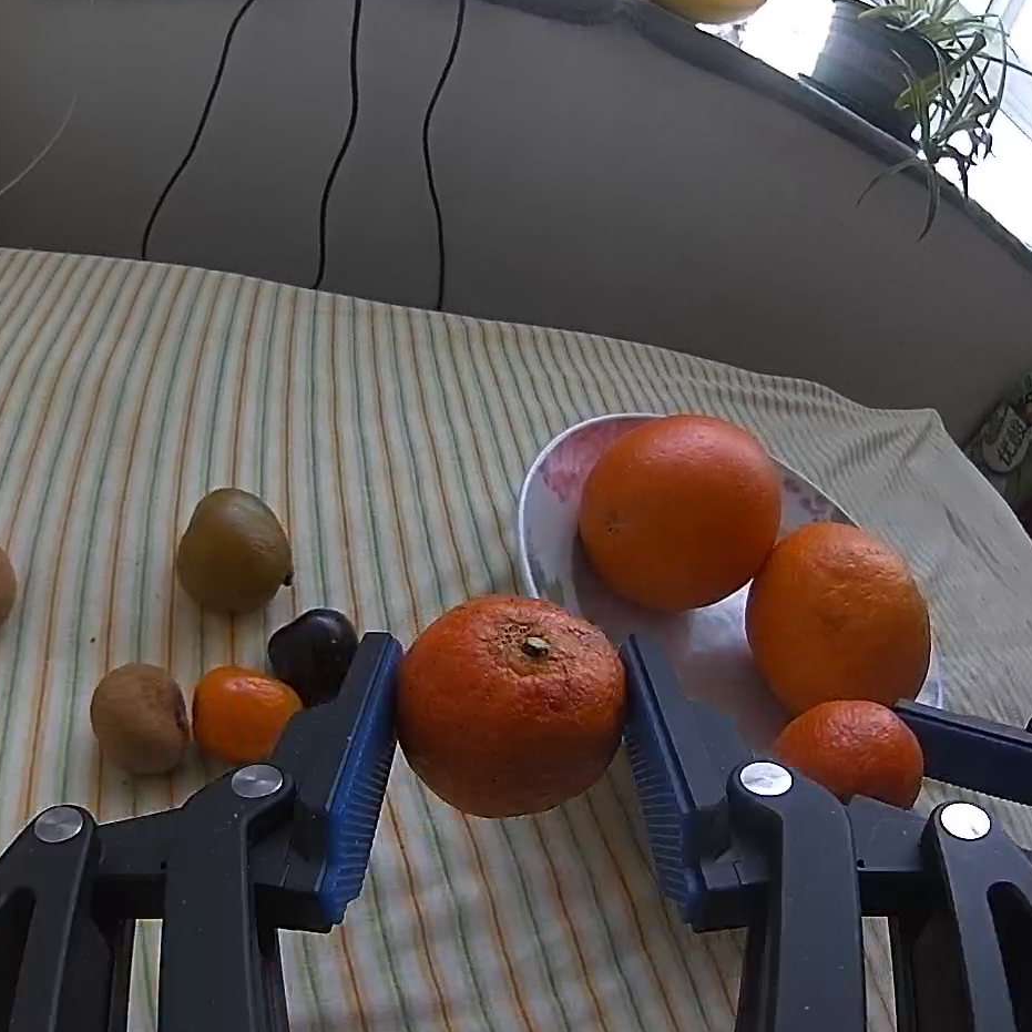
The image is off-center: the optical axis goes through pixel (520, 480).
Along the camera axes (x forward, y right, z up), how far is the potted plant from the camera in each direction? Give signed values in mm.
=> (419, 345, 374)
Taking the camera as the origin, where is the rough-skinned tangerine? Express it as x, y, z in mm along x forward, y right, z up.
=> (94, 0, -36)
